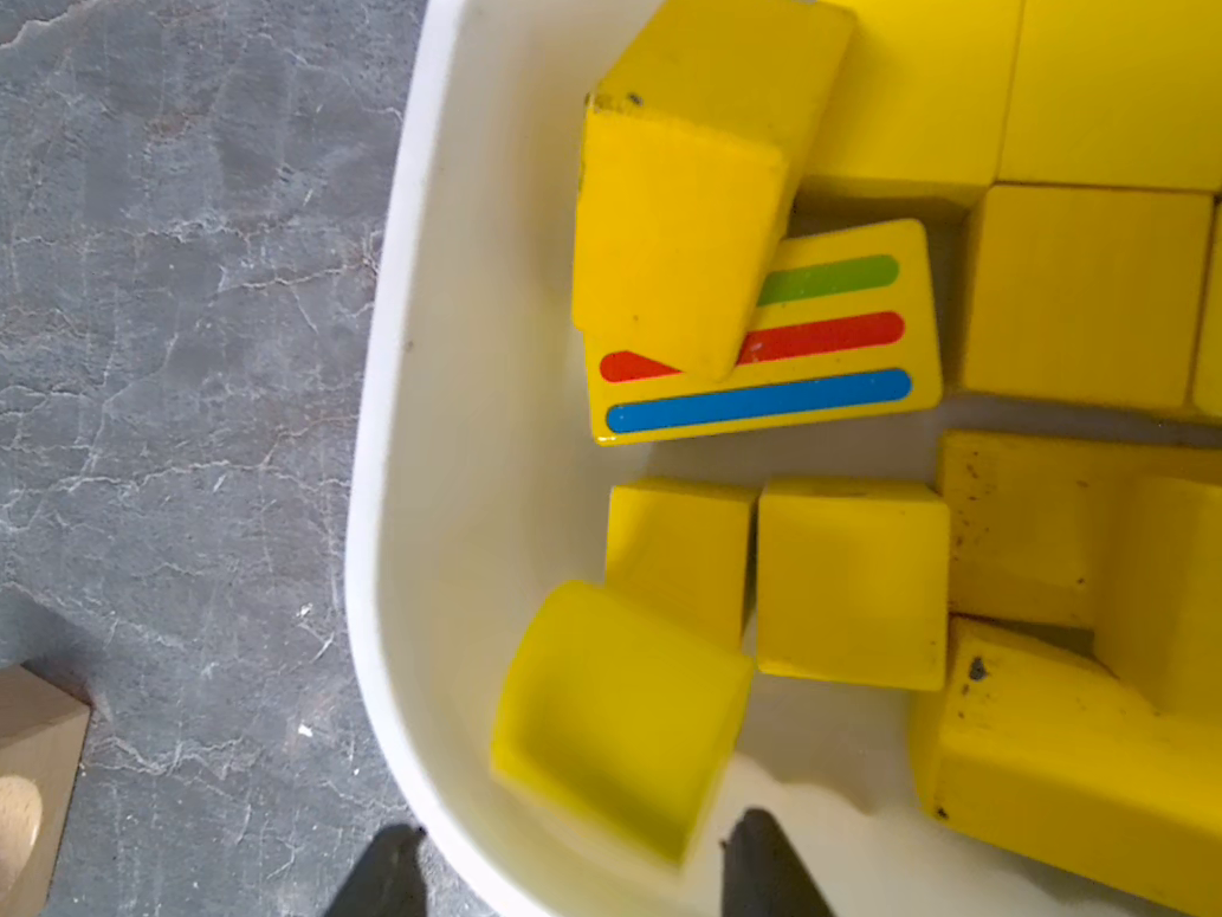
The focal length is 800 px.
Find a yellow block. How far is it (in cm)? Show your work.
Location: (713, 94)
Edge pixels: (584, 130), (791, 202)
Apparent size = sqrt((791 - 584)**2 + (202 - 130)**2) = 219 px
Actual size ~ 3.0 cm
Depth = focal length * actual size / apparent size = 800 * 3.0 / 219 = 11.0 cm
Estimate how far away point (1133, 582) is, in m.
0.117
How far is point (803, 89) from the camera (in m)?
0.113
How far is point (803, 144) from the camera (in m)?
0.109
